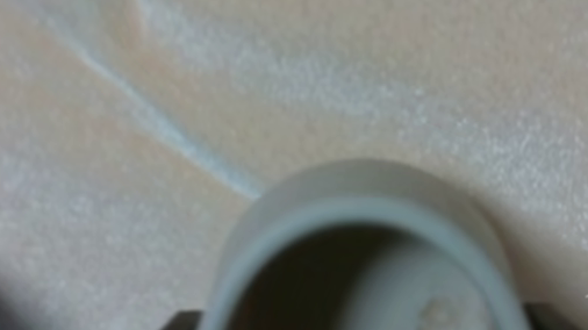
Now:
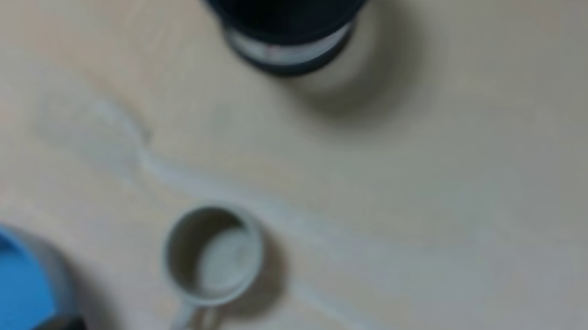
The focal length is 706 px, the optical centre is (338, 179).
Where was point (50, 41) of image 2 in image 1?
out of view
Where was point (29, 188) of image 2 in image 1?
out of view
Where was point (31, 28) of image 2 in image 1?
out of view
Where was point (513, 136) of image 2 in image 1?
out of view
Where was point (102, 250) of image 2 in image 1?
[40, 226]
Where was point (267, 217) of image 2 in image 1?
[503, 159]
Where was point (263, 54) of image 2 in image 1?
out of view
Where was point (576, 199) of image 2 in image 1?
out of view
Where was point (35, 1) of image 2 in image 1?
out of view
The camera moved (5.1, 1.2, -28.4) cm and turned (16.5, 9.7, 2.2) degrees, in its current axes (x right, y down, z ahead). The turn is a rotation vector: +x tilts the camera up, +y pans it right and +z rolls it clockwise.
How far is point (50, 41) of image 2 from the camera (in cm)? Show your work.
Match in image 1: out of view, so can't triangulate
Depth: about 41.4 cm
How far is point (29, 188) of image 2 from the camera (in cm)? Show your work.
Match in image 1: out of view, so can't triangulate
Depth: about 41.1 cm
